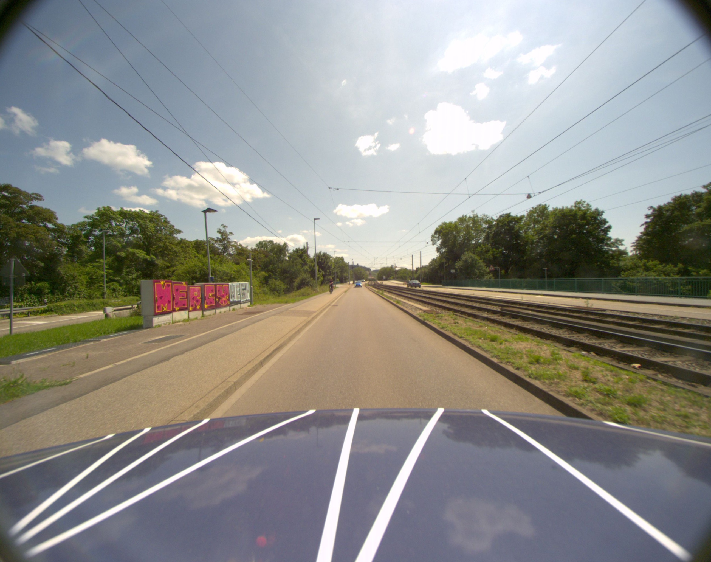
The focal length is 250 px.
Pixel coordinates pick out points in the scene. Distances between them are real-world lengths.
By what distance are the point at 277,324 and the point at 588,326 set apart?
9885mm

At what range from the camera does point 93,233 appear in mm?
32227

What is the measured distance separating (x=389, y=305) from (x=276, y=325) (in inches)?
340

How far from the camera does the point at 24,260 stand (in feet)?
69.4

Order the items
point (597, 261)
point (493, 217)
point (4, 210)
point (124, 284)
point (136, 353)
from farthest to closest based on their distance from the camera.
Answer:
point (493, 217) → point (597, 261) → point (124, 284) → point (4, 210) → point (136, 353)

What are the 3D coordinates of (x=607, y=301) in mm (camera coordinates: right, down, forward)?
(17274, 1206, 17179)

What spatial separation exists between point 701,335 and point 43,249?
37409mm

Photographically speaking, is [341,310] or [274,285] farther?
[274,285]

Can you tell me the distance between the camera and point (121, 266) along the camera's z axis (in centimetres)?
3364

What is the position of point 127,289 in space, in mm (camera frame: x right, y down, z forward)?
(-29060, 786, 31647)

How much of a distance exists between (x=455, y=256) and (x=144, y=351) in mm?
59044

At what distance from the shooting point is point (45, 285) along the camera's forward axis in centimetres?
2084

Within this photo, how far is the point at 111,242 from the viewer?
32845 mm

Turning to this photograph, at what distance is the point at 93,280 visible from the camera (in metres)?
27.7

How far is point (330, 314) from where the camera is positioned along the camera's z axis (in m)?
13.1

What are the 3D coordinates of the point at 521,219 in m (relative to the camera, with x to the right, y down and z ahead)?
(36.69, -14.45, 55.80)

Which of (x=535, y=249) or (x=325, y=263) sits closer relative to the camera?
(x=325, y=263)

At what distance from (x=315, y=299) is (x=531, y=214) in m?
58.8

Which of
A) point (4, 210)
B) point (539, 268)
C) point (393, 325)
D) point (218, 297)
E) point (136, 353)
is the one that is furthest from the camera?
point (539, 268)

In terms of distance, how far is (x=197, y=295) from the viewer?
9872 mm

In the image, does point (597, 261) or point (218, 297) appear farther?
point (597, 261)

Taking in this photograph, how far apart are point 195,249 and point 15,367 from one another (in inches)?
2606

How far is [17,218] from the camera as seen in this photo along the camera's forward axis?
18.8 meters
